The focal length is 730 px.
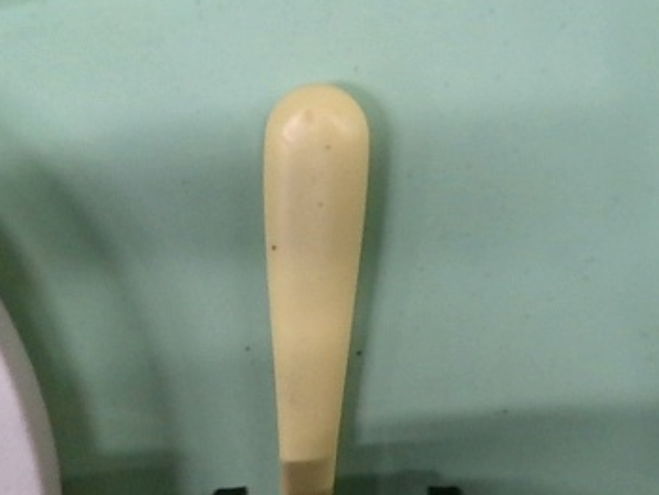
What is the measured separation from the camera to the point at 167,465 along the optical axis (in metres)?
0.177

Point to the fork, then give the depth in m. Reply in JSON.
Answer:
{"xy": [310, 373], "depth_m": 0.148}

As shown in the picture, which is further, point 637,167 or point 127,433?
point 127,433

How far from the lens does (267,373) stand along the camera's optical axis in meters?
0.165

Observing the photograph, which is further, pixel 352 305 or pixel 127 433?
pixel 127 433

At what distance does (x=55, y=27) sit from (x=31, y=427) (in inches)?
3.54

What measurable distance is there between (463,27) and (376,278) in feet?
0.176

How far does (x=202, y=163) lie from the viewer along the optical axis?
161mm

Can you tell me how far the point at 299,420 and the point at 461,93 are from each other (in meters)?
0.074

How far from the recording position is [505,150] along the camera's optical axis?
142 millimetres

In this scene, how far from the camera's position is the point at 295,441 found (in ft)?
0.501

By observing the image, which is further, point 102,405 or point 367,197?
point 102,405

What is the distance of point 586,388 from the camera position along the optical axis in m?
0.146

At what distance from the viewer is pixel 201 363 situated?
170 mm

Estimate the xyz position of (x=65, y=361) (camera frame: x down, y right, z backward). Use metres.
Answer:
(0.027, -0.063, -0.180)

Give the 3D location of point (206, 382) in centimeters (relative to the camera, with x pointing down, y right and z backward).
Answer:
(3.1, -2.8, -17.0)

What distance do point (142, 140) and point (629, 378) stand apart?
0.115 m

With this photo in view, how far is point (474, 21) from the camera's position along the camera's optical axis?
0.140 m
